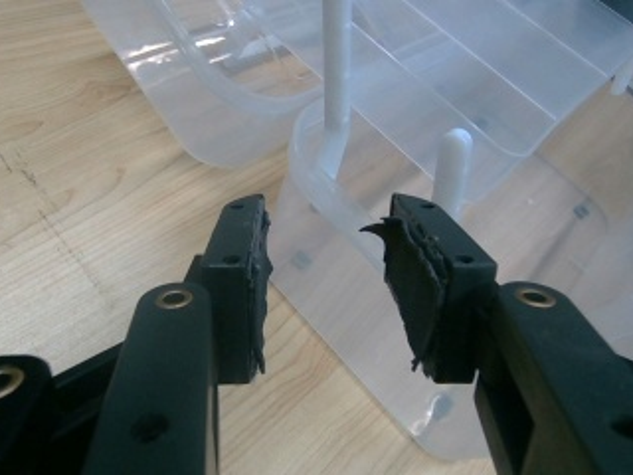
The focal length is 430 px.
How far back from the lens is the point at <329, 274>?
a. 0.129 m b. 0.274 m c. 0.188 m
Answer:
b.
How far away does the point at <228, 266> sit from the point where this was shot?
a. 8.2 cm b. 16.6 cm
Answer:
a.
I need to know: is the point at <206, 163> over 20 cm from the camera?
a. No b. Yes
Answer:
b.
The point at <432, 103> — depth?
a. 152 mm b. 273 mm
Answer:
a.
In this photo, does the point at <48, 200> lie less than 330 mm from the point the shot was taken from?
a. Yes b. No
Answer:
a.
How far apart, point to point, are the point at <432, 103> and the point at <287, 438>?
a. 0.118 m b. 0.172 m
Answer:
b.
